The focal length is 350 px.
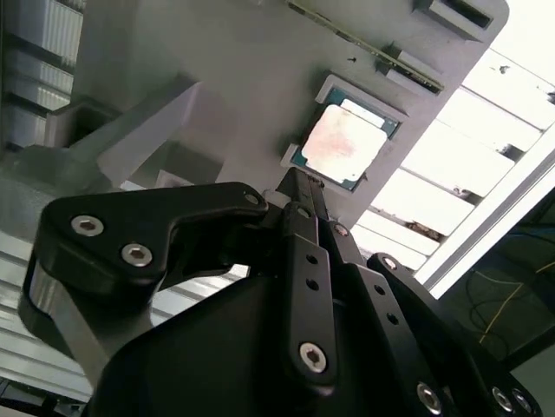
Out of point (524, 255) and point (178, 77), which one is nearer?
point (178, 77)

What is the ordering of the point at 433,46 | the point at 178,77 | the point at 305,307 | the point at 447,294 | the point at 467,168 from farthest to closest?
the point at 447,294, the point at 467,168, the point at 178,77, the point at 433,46, the point at 305,307

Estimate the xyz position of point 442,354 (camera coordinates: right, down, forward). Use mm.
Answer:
(46, 41, 94)

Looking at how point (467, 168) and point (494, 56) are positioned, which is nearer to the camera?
point (494, 56)

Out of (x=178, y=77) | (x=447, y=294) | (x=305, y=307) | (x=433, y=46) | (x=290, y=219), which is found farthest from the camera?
(x=447, y=294)

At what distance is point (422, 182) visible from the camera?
0.25 meters

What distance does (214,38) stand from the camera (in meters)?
0.20

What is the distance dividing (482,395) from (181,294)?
0.933 feet

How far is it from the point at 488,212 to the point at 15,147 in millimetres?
358

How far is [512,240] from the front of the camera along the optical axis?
3.870 feet

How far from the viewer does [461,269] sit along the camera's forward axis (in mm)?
283

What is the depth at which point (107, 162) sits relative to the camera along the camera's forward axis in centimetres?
12.1

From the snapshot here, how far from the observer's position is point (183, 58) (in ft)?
0.68

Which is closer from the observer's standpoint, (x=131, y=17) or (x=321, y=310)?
(x=321, y=310)

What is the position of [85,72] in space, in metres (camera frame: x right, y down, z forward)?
(-0.122, -0.085, 0.218)

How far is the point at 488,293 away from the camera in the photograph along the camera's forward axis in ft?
4.44

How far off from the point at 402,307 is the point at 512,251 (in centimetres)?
136.8

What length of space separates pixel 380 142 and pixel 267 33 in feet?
0.30

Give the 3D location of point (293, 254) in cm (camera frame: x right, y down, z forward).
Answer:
(0.5, 1.3, 9.3)

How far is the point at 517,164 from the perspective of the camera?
0.23 m

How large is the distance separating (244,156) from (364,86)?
0.09 m

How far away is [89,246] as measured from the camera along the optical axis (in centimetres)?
6.8

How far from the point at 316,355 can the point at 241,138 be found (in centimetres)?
18.5
